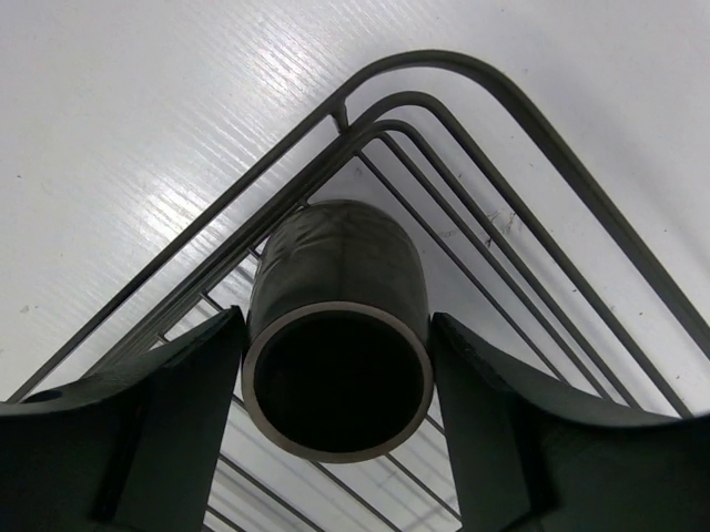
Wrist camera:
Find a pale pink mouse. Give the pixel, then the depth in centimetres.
not in view
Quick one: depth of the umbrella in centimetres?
can't see any umbrella
Find a dark brown mug and give the pixel.
(340, 277)
